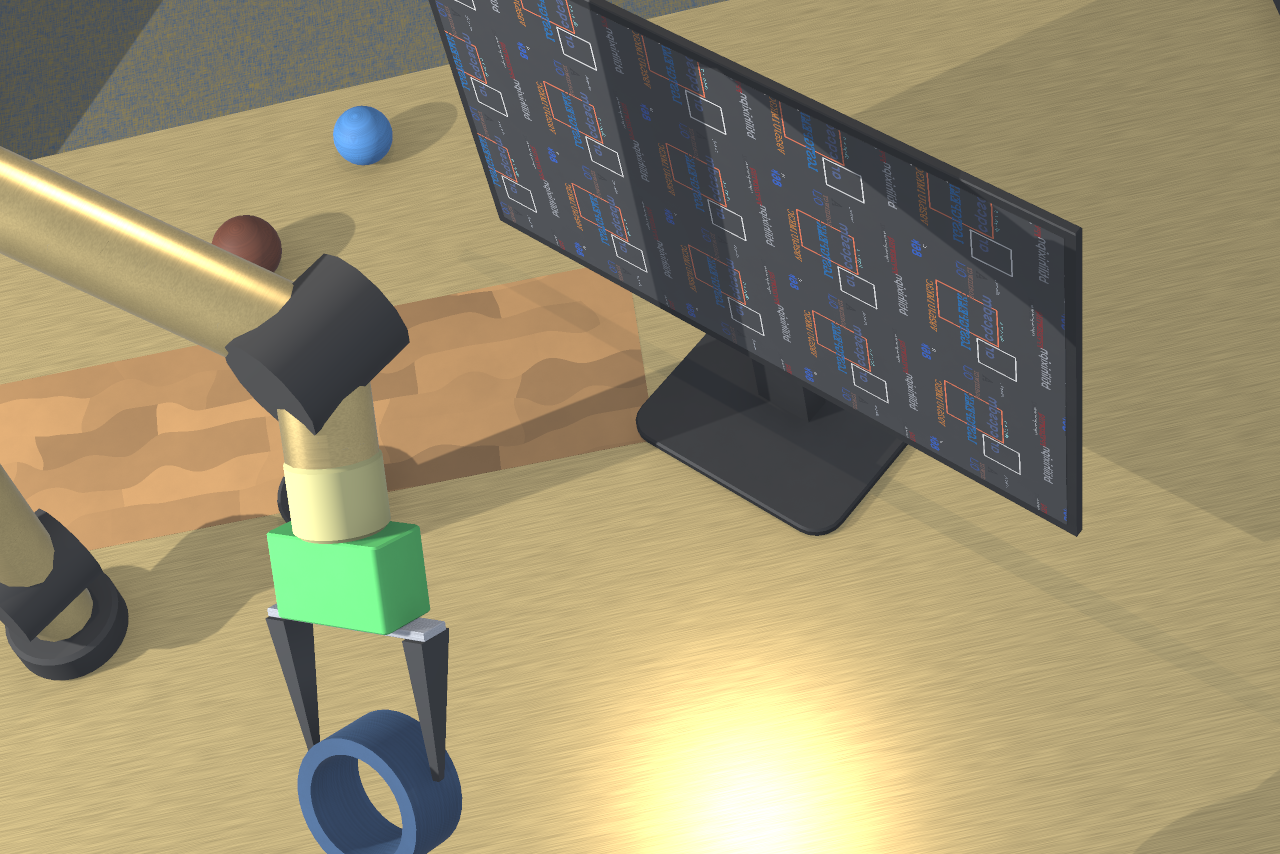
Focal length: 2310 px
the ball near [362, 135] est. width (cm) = 6
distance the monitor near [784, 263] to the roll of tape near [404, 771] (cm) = 56
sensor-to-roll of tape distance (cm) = 146
